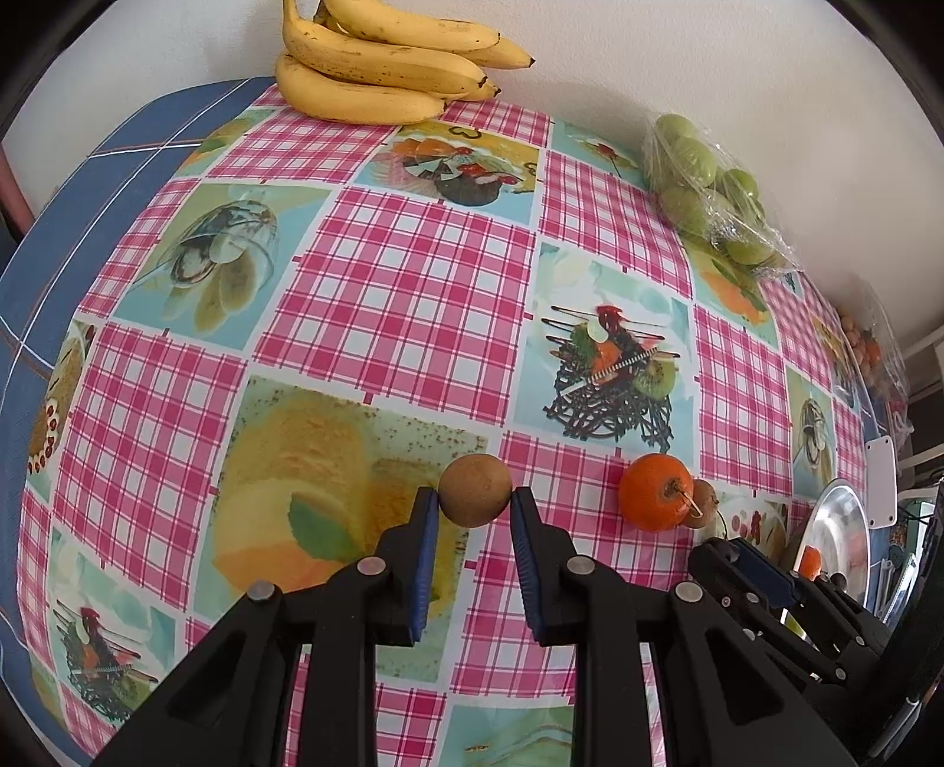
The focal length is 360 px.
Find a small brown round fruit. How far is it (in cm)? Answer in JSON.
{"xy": [473, 483], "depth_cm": 11.4}
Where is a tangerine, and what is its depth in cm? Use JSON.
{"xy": [656, 485], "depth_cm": 14.0}
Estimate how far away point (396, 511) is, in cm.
14.4
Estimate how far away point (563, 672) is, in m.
0.13
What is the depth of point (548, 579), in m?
0.07
